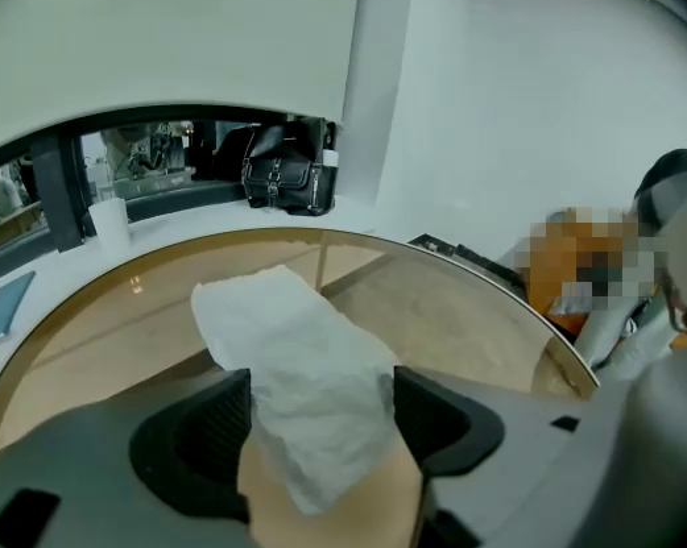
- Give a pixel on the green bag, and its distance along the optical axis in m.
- I don't see a green bag.
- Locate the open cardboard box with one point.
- The camera can't see the open cardboard box from here.
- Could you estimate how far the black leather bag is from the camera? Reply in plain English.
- The distance from the camera to the black leather bag is 0.493 m.
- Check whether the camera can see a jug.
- no
